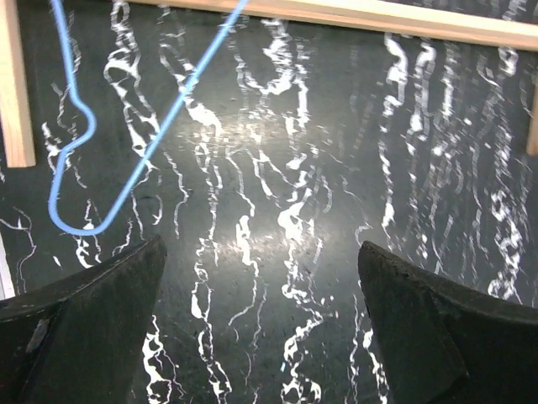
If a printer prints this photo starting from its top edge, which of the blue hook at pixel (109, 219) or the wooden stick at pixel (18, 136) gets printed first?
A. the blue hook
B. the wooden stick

B

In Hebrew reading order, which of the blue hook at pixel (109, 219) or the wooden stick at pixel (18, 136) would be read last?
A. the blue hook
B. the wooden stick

B

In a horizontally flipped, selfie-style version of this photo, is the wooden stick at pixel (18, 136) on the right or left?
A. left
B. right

B

